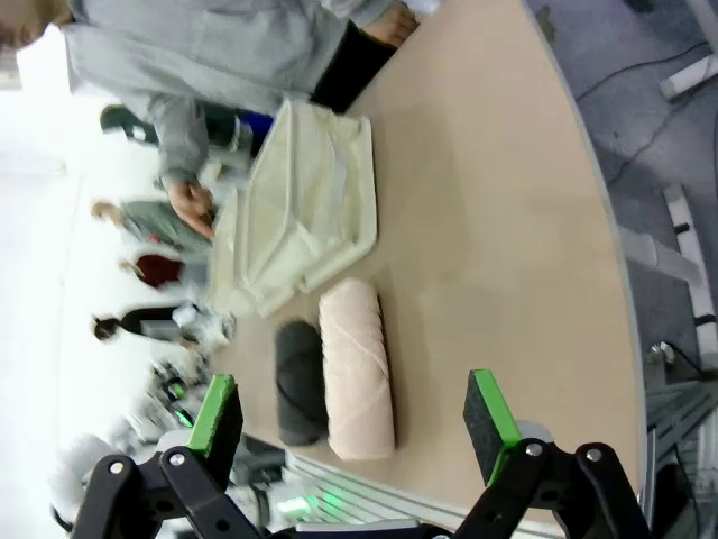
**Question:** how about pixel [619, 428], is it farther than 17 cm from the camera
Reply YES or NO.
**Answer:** YES.

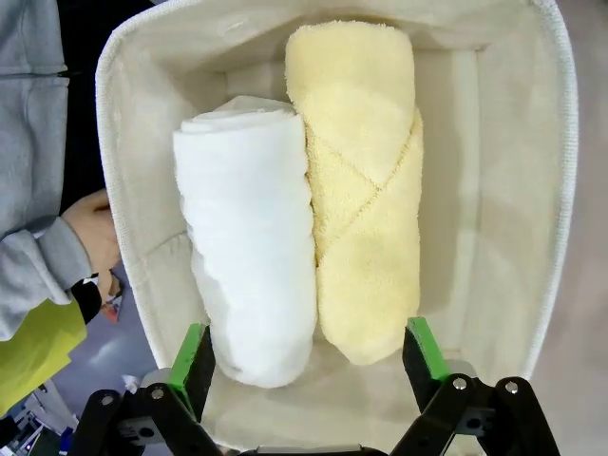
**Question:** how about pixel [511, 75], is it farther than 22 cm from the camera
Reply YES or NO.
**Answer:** NO.

